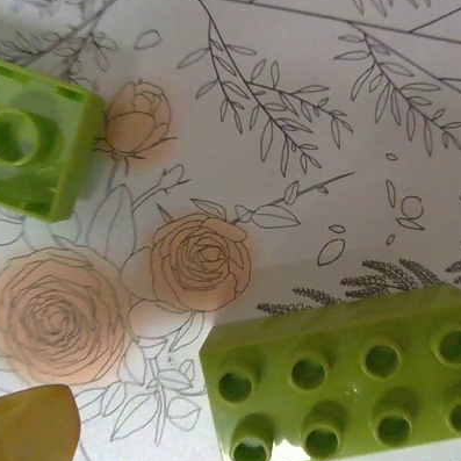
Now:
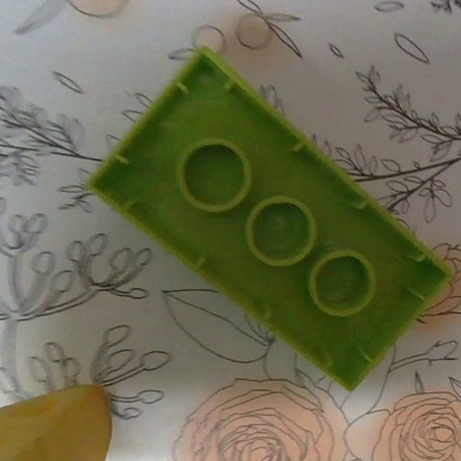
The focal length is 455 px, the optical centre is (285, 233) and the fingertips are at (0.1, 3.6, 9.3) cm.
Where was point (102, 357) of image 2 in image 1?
out of view
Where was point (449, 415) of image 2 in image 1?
[208, 233]
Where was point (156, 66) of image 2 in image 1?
out of view
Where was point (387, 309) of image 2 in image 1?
[59, 145]
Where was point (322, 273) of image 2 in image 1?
out of view
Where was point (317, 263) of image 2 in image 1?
out of view
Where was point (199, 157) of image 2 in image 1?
out of view
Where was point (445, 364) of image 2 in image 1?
[180, 188]
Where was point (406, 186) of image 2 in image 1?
[72, 48]
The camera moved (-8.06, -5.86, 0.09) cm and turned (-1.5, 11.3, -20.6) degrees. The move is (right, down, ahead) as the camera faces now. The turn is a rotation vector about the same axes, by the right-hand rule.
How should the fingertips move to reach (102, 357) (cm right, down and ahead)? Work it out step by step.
Same point in image 1: out of view, so can't triangulate
Depth ≈ 9.6 cm
Right of the camera = (x - centre x) · depth / focal length = (102 - 285) · 9.6 / 455 = -3.9 cm
Down from the camera = (y - centre y) · depth / focal length = (357 - 233) · 9.6 / 455 = 2.6 cm
From the fingertips = (right, down, depth) - fingertips = (-3.9, 2.6, 9.6) - (0.1, 3.6, 9.3) = (-4.0, -1.0, 0.3) cm
Is that point where the fingertips would close? maybe
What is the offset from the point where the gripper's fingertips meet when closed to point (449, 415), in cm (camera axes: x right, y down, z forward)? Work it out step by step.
Same point in image 1: (208, 233)
Lens distortion: small
Corrected for the turn = (208, 233) rotated by (1.5, -11.3, 20.6) degrees = (121, 176)
Disparity in x = 121 - 449 = -328 px
Pixels from centre = 121 - 285 = -164 px
Depth = (focal length · move right - pixels from centre · move ahead) / disparity = (455 · (-8.06) - (-164) · 0.09) / (-328) = (-3667.3 - (-14.76)) / (-328) = -3652.54 / (-328) = 11.1 cm
Right of the camera = (x - centre x) · depth / focal length = (449 - 285) · 11.1 / 455 = 4.0 cm
Down from the camera = (y - centre y) · depth / focal length = (415 - 233) · 11.1 / 455 = 4.4 cm
From the fingertips = (right, down, depth) - fingertips = (4.0, 4.4, 11.1) - (0.1, 3.6, 9.3) = (3.9, 0.8, 1.8) cm
Is that point where the fingertips would close? maybe
